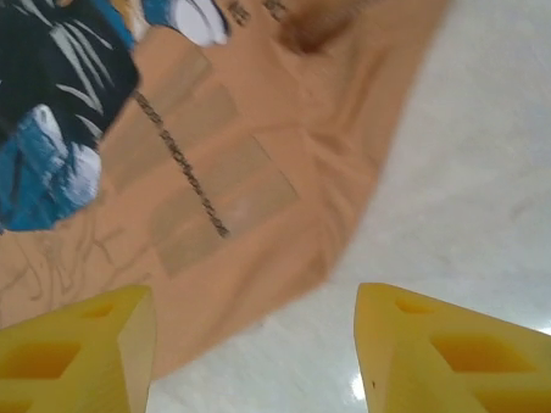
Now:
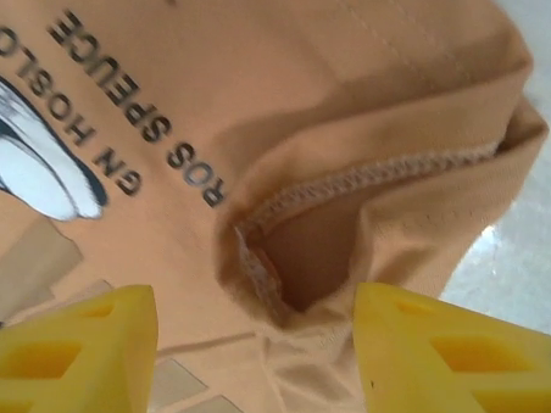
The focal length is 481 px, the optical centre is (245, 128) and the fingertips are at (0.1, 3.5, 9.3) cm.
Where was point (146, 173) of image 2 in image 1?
[253, 13]
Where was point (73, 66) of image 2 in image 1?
out of view
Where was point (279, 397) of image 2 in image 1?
[314, 167]
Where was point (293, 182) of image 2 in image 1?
[326, 9]
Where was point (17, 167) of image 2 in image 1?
[186, 15]
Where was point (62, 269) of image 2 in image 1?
[200, 79]
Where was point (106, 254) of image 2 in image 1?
[225, 66]
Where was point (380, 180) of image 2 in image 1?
out of view
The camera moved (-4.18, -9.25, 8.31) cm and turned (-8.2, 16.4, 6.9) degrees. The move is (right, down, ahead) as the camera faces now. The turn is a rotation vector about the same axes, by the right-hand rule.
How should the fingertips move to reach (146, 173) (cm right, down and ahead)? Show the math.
Same point in image 1: (253, 13)
Lens distortion: small
Corrected for the turn = (253, 13) rotated by (8.2, -16.4, -6.9) degrees = (89, -61)
Disparity in y = -61 - 173 = -234 px
Pixels from centre = -61 - 128 = -189 px
Depth = (focal length · move down - pixels from centre · move ahead) / disparity = (481 · (-9.25) - (-189) · 8.31) / (-234) = (-4449.25 - (-1570.59)) / (-234) = -2878.66 / (-234) = 12.3 cm
Right of the camera = (x - centre x) · depth / focal length = (146 - 245) · 12.3 / 481 = -2.5 cm
Down from the camera = (y - centre y) · depth / focal length = (173 - 128) · 12.3 / 481 = 1.2 cm
From the fingertips = (right, down, depth) - fingertips = (-2.5, 1.2, 12.3) - (0.1, 3.5, 9.3) = (-2.6, -2.3, 3.0) cm
Between the fingers? no
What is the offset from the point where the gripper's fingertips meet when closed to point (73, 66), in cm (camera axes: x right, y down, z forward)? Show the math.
Same point in image 1: out of view, so can't triangulate
Depth ≈ 11.5 cm
Right of the camera = (x - centre x) · depth / focal length = (73 - 245) · 11.5 / 481 = -4.1 cm
Down from the camera = (y - centre y) · depth / focal length = (66 - 128) · 11.5 / 481 = -1.5 cm
From the fingertips = (right, down, depth) - fingertips = (-4.1, -1.5, 11.5) - (0.1, 3.5, 9.3) = (-4.2, -5.0, 2.2) cm
Between the fingers? no
